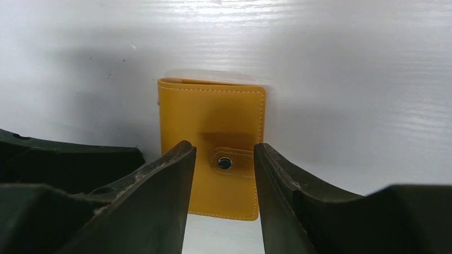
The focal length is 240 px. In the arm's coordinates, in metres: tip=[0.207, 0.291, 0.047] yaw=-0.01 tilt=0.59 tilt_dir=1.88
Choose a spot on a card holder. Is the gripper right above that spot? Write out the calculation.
Card holder: pixel (212, 111)
Going straight down, the gripper lands at: (230, 134)
Error right in the image ≈ -0.012 m
Error up in the image ≈ 0.016 m
Image right, in the arm's axes = (cos(yaw), sin(yaw)) = (cos(-0.01), sin(-0.01)) = (1.000, -0.010)
Image up, in the arm's axes = (-sin(yaw), cos(yaw)) = (0.010, 1.000)
Move = error right * image right + error up * image up = -0.012 * (1.000, -0.010) + 0.016 * (0.010, 1.000) = (-0.012, 0.016) m
Goal = tip + move = (0.207, 0.291) + (-0.012, 0.016) = (0.195, 0.307) m
Length of the move = sqrt((-0.012)^2 + 0.016^2) = 0.02000 m
Lined up (within 0.02 m)? 0.02000 >= 0.02, so no
